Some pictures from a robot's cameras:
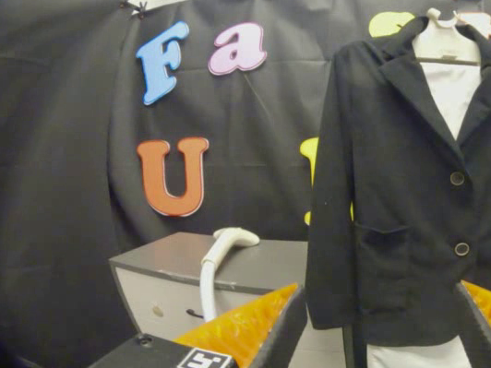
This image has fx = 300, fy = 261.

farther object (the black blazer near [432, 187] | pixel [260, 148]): pixel [260, 148]
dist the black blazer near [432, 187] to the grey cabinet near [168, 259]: 54.6 cm
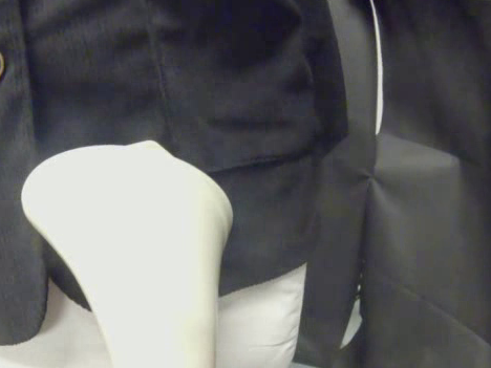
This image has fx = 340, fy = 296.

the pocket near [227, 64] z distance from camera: 18.4 cm
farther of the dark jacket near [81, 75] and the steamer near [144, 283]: the dark jacket
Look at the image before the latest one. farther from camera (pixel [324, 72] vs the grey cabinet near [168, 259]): pixel [324, 72]
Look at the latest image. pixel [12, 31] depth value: 13.3 cm
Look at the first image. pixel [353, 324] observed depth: 42.0 cm
